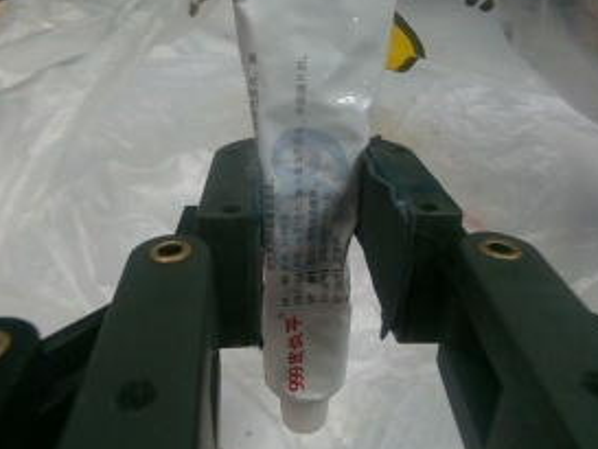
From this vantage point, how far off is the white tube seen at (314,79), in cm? 8.5 cm.
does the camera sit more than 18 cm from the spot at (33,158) Yes.
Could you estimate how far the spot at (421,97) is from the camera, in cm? 37.3 cm.
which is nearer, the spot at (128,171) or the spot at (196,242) The spot at (196,242).
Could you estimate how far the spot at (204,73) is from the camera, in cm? 33.4 cm.
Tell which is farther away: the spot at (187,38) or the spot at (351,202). The spot at (187,38).
